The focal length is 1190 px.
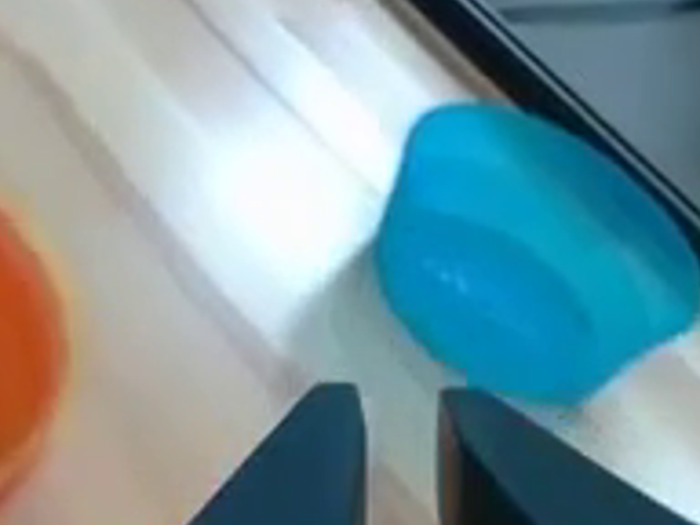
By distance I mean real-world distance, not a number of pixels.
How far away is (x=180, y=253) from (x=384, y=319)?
0.247 ft

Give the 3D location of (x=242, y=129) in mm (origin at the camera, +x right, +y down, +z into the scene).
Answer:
(-42, -51, 459)

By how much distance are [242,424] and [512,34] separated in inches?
12.38

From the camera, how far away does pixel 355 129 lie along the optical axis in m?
0.497

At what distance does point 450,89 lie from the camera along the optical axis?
56.4cm

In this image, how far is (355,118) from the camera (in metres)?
0.505

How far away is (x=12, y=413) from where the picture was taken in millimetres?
261

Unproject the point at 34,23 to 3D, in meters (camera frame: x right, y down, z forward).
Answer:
(-0.120, -0.091, 0.448)

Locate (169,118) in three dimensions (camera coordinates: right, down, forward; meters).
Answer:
(-0.068, -0.054, 0.444)

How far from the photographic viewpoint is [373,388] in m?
0.385

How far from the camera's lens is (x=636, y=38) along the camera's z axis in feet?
11.289

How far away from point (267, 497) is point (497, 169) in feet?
1.321

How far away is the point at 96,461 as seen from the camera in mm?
314

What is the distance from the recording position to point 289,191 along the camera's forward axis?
444 mm

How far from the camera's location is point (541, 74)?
1.884 ft
